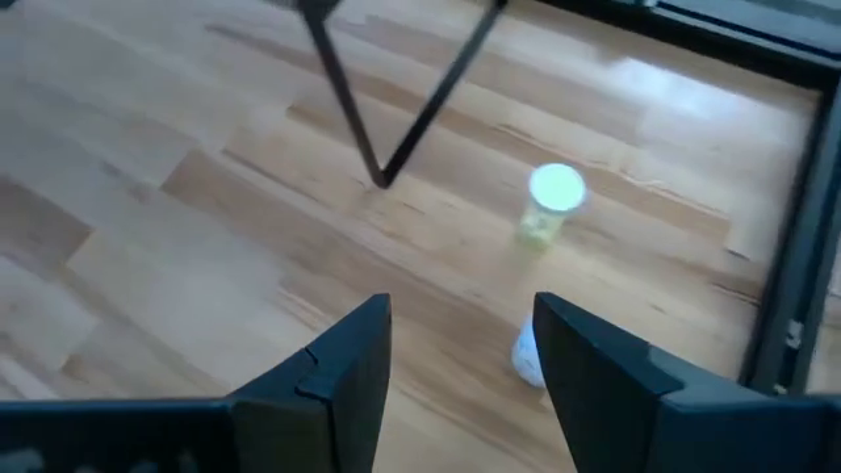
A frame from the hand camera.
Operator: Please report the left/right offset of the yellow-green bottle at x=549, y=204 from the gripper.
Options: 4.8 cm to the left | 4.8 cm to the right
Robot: 4.8 cm to the right
